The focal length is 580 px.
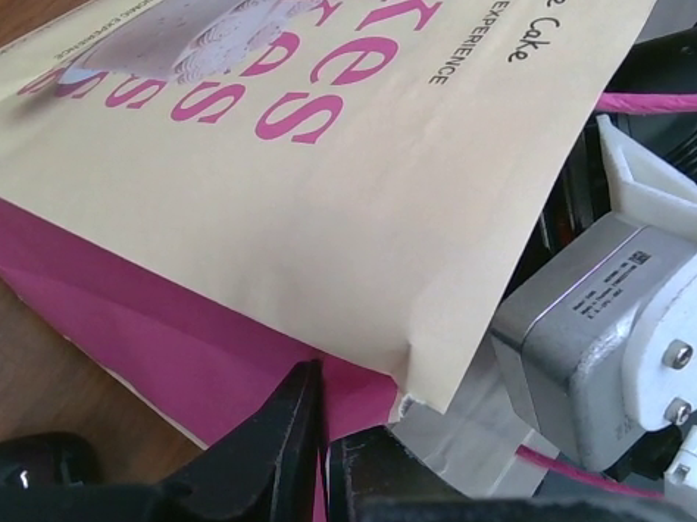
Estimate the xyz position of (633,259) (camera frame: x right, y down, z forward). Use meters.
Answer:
(0.057, 0.000, 0.114)

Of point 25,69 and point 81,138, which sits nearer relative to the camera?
point 81,138

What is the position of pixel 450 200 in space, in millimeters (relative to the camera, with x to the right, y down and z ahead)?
(21, -12, 118)

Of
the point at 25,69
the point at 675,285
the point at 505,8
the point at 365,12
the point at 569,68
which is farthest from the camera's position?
the point at 25,69

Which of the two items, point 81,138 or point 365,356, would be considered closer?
point 365,356

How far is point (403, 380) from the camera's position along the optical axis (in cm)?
10.1

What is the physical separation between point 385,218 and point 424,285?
0.019m

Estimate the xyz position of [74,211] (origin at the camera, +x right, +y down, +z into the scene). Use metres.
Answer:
(-0.076, -0.014, 0.160)

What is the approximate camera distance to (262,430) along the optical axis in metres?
0.097

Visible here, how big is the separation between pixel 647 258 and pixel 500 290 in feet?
0.112

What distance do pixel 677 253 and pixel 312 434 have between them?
0.257 ft

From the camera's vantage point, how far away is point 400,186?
124 mm

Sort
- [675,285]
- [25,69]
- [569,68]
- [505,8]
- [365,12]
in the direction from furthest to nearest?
[25,69] → [365,12] → [505,8] → [569,68] → [675,285]

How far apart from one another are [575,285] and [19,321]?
0.295m

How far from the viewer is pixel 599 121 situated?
140 mm

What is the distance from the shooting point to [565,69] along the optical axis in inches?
5.22

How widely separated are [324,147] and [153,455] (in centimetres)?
24.9

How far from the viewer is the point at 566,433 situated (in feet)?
0.388

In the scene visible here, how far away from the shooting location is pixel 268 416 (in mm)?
103

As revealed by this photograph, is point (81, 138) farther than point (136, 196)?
Yes

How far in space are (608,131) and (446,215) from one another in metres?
0.052

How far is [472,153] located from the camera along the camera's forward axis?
0.405 ft

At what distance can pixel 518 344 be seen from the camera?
11.3 cm
